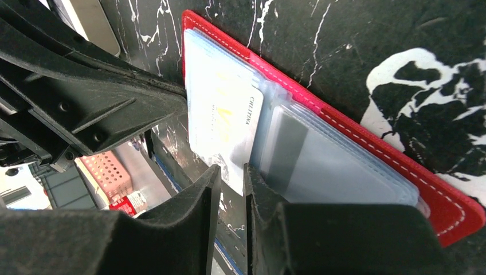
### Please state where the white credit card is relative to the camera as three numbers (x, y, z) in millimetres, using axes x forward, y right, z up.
(131, -9, 21)

